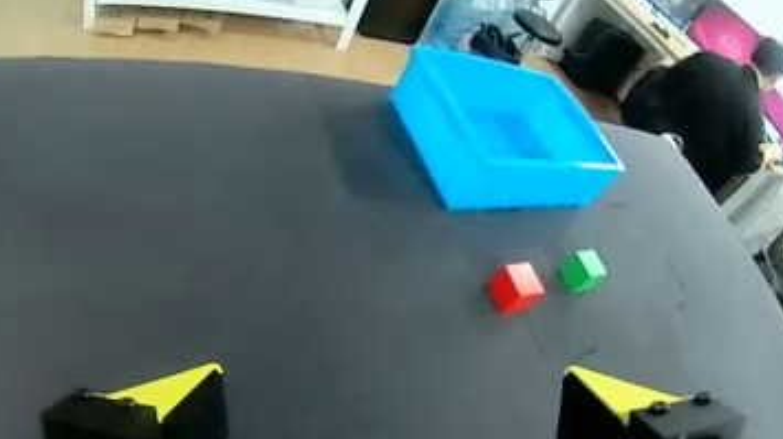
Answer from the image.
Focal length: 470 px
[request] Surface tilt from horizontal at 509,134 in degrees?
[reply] 2°
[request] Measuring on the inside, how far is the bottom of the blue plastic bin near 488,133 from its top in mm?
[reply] 64 mm
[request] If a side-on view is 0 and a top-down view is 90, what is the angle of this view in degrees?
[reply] 43°
